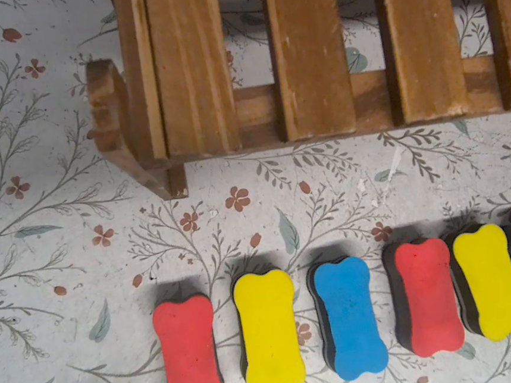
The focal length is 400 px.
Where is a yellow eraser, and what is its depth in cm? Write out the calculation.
Location: (273, 369)
Endpoints: (243, 337), (295, 329)
Size in the image = √((295 − 243)² + (337 − 329)²) = 53 px
Actual size ≈ 3.3 cm
Distance from the camera = focal length × actual size ÷ size in the image = 400 × 3.3 ÷ 53 = 24.9 cm
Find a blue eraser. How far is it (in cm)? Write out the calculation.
Location: (353, 344)
Endpoints: (320, 325), (374, 313)
Size in the image = √((374 − 320)² + (325 − 313)²) = 55 px
Actual size ≈ 3.5 cm
Distance from the camera = focal length × actual size ÷ size in the image = 400 × 3.5 ÷ 55 = 25.5 cm
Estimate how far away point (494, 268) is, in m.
0.264
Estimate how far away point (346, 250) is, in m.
0.276
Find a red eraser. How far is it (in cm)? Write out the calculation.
Location: (182, 322)
Endpoints: (164, 364), (215, 356)
Size in the image = √((215 − 164)² + (364 − 356)²) = 52 px
Actual size ≈ 3.1 cm
Distance from the camera = focal length × actual size ÷ size in the image = 400 × 3.1 ÷ 52 = 23.8 cm
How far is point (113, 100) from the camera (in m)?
0.103
